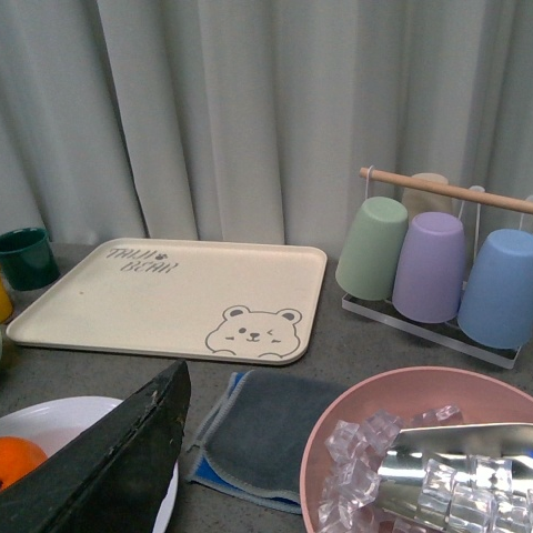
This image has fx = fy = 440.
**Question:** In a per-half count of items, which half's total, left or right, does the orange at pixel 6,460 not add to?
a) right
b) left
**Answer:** a

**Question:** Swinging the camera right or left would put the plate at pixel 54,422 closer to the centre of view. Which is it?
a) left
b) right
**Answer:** a

